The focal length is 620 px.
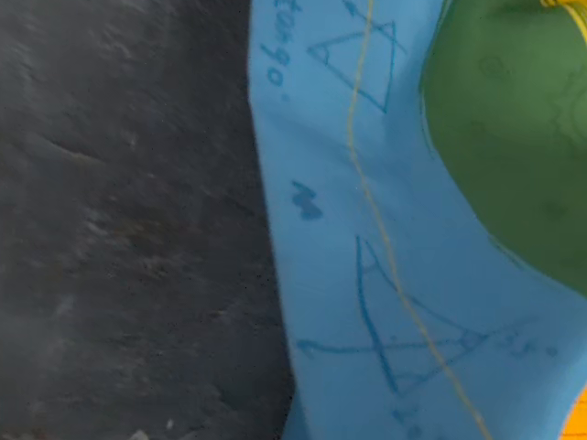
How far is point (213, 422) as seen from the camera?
13.8 centimetres

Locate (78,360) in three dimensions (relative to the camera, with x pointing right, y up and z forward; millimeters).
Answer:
(-39, -26, 126)

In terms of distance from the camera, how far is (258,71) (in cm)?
13.8

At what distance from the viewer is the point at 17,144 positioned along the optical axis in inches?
4.91

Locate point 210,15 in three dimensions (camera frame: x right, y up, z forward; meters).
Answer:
(-0.015, 0.039, 0.145)

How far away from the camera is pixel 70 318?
12.6 centimetres

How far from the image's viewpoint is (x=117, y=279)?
0.430 feet

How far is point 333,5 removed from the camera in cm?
13.8

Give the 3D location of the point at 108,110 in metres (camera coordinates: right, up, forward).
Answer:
(-0.033, 0.018, 0.133)

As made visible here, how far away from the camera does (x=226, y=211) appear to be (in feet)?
0.47

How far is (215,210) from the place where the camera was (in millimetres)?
143

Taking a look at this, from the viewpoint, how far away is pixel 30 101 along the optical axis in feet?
0.41

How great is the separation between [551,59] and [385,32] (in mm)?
43
